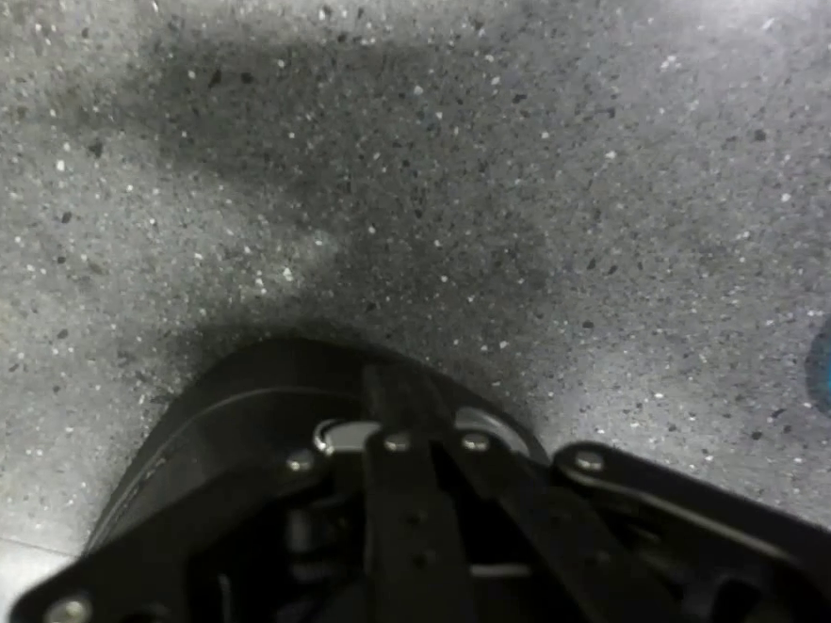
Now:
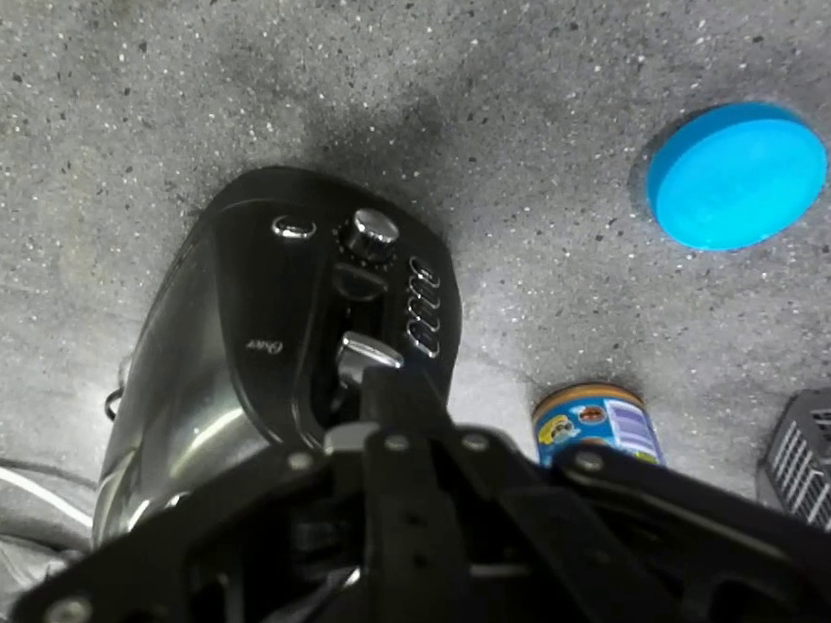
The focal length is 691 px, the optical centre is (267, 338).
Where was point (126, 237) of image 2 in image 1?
[53, 434]
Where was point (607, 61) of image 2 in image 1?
[801, 191]
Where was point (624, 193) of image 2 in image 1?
[799, 374]
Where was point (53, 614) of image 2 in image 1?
on the gripper
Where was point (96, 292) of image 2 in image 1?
[1, 512]
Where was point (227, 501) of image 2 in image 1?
on the gripper
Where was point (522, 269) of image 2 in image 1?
hidden
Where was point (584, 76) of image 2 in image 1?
[765, 208]
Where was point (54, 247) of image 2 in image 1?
out of view
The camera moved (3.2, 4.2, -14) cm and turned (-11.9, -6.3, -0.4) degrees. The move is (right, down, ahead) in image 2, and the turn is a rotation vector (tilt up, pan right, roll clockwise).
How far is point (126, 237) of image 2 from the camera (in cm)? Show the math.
Match in image 1: (53, 434)
Lens distortion: small
Corrected for the turn = (53, 434) rotated by (11.9, 6.3, 0.4) degrees = (135, 288)
Shift in y = 288 - 237 = 51 px
Pixels from centre = 288 - 338 = -50 px
Depth = (focal length * move down - pixels from centre * move ahead) / shift = (691 * 4.2 - (-50) * (-14)) / 51 = (2902.2 - 700) / 51 = 2202.2 / 51 = 43.2 cm
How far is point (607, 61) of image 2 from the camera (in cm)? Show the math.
Match in image 1: (801, 191)
Lens distortion: small
Corrected for the turn = (801, 191) rotated by (11.9, 6.3, 0.4) degrees = (984, 11)
Shift in x = 984 - 607 = 377 px
Pixels from centre = 984 - 267 = 717 px
Depth = (focal length * move right - pixels from centre * move ahead) / shift = (691 * 3.2 - 717 * (-14)) / 377 = (2211.2 - (-10038)) / 377 = 12249.2 / 377 = 32.5 cm
